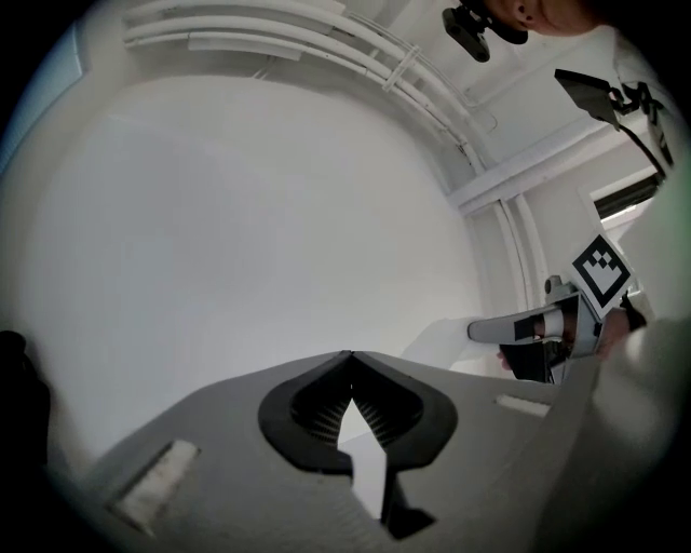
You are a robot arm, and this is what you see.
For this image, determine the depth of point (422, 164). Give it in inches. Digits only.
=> 43.8
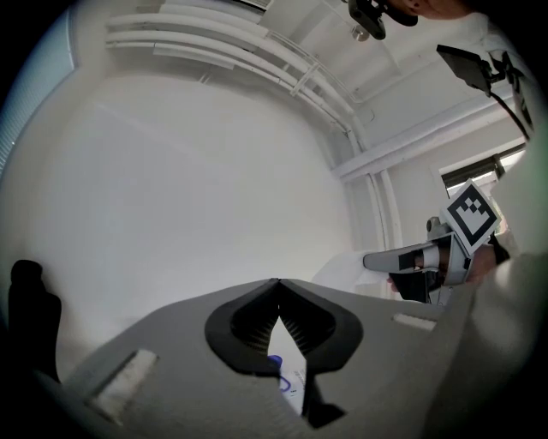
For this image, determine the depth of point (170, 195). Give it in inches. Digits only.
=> 21.3
